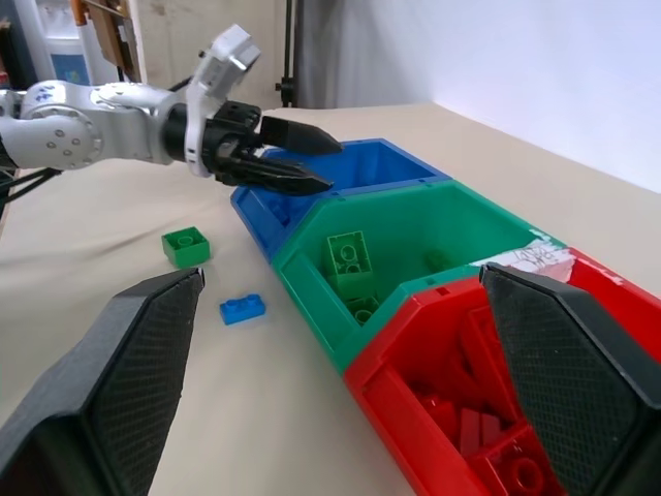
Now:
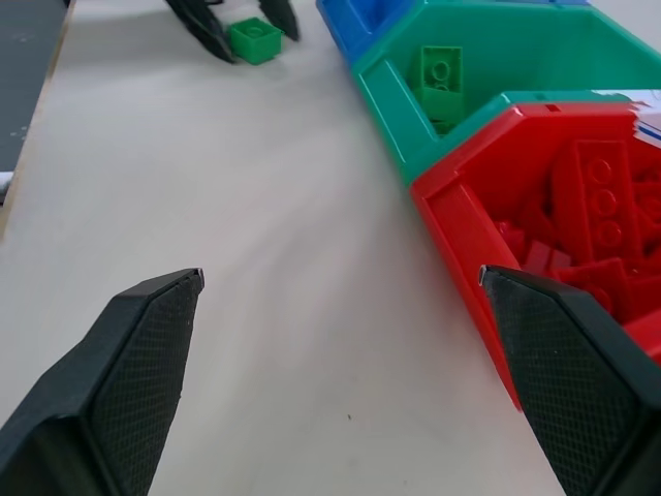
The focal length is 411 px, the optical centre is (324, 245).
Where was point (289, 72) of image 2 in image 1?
[215, 268]
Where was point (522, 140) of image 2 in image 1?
[427, 321]
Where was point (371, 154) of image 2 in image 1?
[303, 338]
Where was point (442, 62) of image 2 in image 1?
[348, 245]
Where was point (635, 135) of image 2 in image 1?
hidden
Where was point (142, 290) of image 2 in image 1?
on the gripper
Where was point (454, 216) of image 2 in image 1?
[387, 403]
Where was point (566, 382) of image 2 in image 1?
on the gripper
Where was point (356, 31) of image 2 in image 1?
[269, 228]
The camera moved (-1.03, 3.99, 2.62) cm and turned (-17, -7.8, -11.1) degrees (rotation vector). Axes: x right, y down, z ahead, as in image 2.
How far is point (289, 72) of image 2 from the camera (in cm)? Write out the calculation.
Match in image 1: (215, 268)
Lens distortion: small
With the camera's turn undone = (215, 268) rotated by (17, 7.8, 11.1) degrees = (280, 129)
Disparity in y = 129 - 72 = 57 px
Pixels from centre = 129 - 245 = -116 px
Depth = (focal length * move down - pixels from centre * move ahead) / disparity = (411 * 3.99 - (-116) * 2.62) / 57 = (1639.89 - (-303.92)) / 57 = 1943.81 / 57 = 34.1 cm
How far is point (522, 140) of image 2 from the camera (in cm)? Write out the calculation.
Match in image 1: (427, 321)
Lens distortion: small
With the camera's turn undone = (427, 321) rotated by (17, 7.8, 11.1) degrees = (481, 224)
Disparity in y = 224 - 140 = 84 px
Pixels from centre = 224 - 245 = -21 px
Depth = (focal length * move down - pixels from centre * move ahead) / disparity = (411 * 3.99 - (-21) * 2.62) / 84 = (1639.89 - (-55.02)) / 84 = 1694.91 / 84 = 20.2 cm
